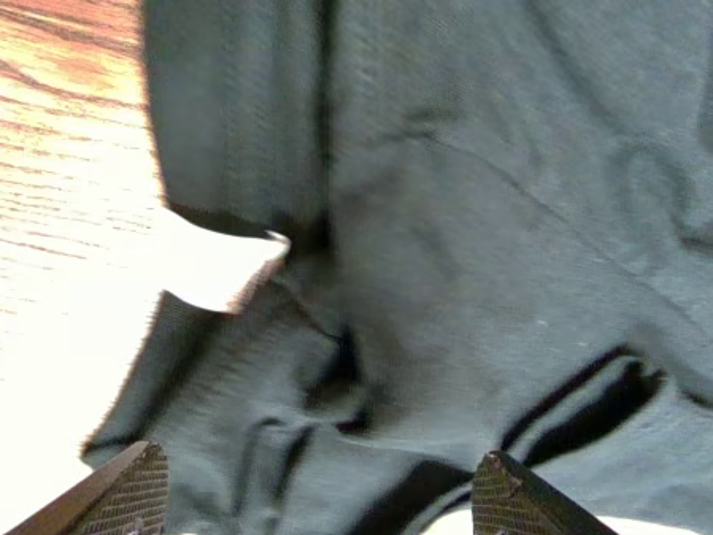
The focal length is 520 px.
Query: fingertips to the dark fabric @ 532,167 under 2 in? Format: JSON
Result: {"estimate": false}
